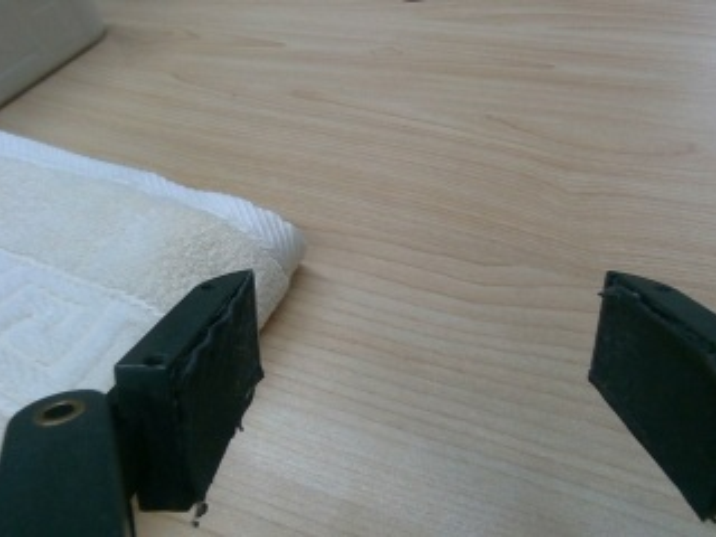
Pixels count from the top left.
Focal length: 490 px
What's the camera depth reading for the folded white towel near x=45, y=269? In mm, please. 165
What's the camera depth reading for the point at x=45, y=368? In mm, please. 139
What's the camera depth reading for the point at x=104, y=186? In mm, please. 181
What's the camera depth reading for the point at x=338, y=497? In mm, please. 140
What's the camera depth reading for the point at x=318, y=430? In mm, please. 154
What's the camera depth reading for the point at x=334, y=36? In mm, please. 328
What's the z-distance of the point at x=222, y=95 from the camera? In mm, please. 296
